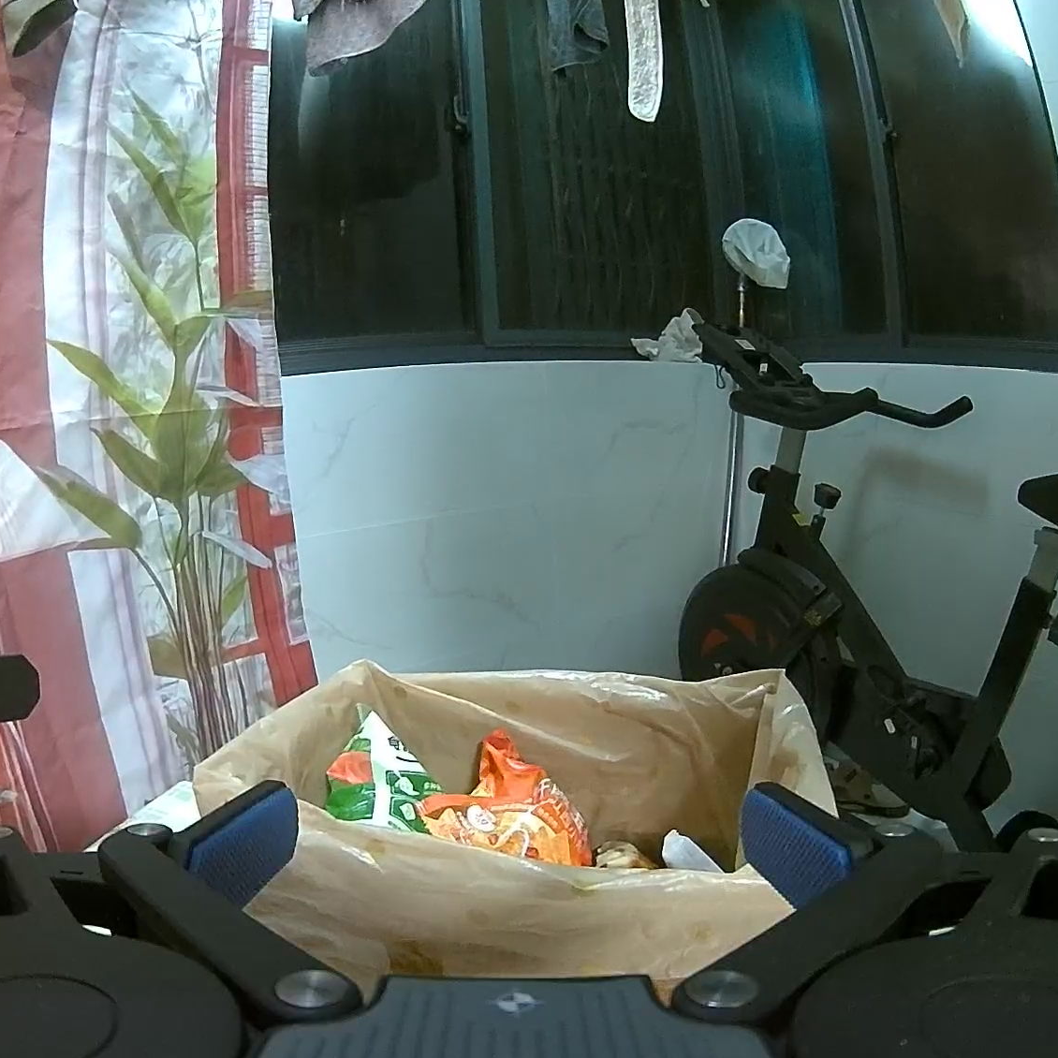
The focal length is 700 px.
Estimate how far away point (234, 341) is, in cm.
80.9
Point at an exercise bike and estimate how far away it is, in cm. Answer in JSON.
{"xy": [779, 608], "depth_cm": 132.8}
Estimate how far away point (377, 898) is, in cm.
28.1
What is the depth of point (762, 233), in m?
1.506
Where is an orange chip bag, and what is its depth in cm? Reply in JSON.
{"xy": [519, 815], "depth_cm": 39.3}
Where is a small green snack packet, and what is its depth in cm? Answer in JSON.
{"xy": [378, 785], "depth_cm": 39.2}
